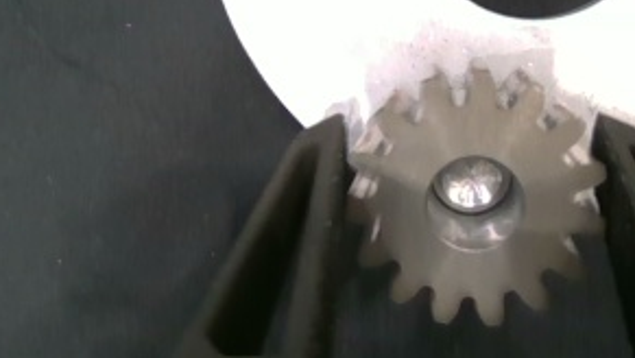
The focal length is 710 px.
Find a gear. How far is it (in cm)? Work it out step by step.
Pixel: (476, 177)
Opposite edges: (476, 70), (476, 308)
Span in the image = 308 − 70 = 238 px
Real span ≈ 3.9 cm
Distance = focal length × real span ÷ span in the image = 710 × 3.9 ÷ 238 = 11.6 cm
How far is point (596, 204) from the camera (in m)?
0.115
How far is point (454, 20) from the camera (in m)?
0.146
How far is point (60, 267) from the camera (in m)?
0.174
